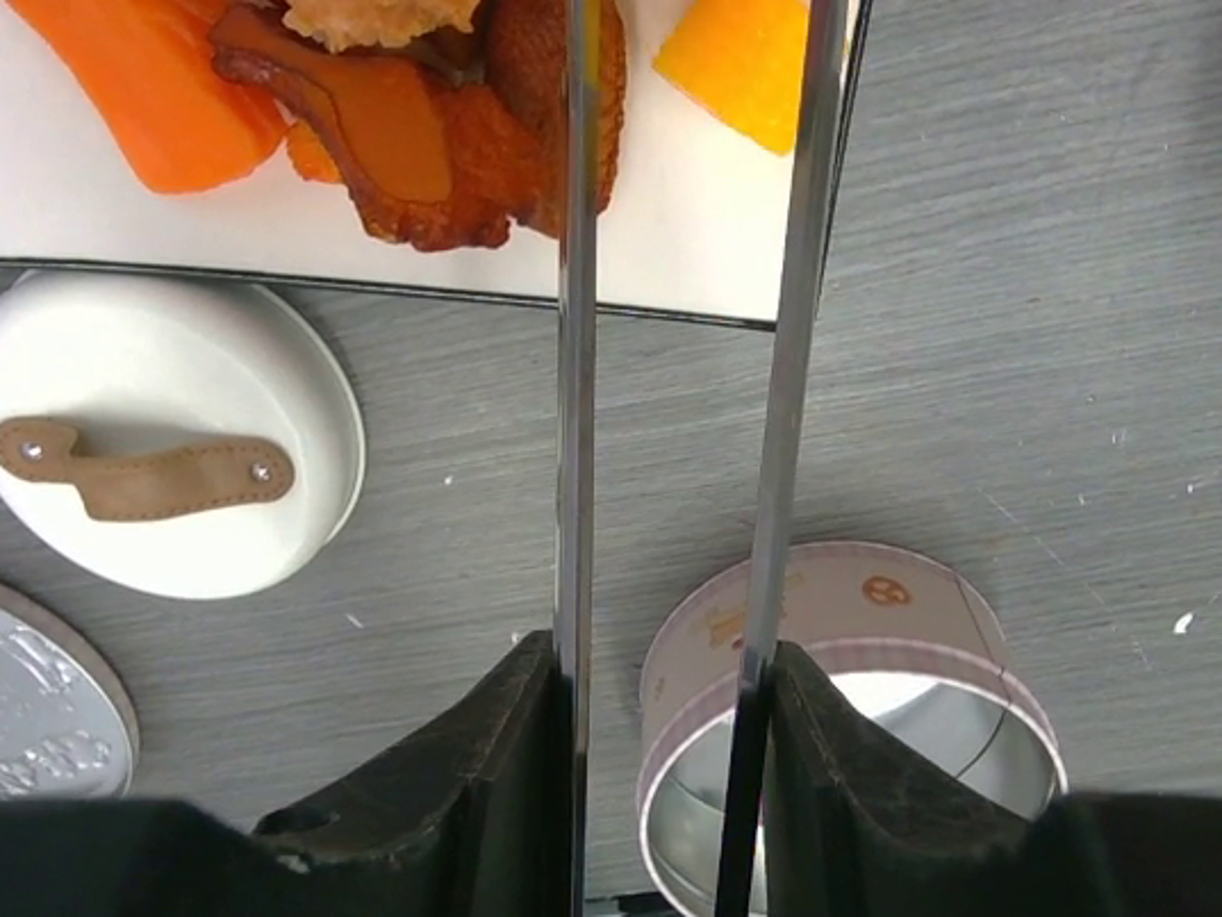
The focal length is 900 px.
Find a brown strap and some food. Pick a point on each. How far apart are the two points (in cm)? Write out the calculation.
Brown strap: at (224, 472), depth ~ 24.9 cm
Food: at (194, 130), depth ~ 19.9 cm
Difference in the image plane ~ 7.5 cm
Depth difference = 24.9 - 19.9 = 5.0 cm
Total distance = sqrt(difference in the image plane**2 + depth difference**2) = sqrt(7.5**2 + 5.0**2) = 9.0 cm
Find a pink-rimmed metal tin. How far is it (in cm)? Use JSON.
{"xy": [897, 626], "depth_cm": 25.9}
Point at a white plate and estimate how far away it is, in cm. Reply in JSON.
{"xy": [46, 192], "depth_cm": 21.5}
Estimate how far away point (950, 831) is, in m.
0.071
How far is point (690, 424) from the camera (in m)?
0.274
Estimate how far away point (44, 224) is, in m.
0.218
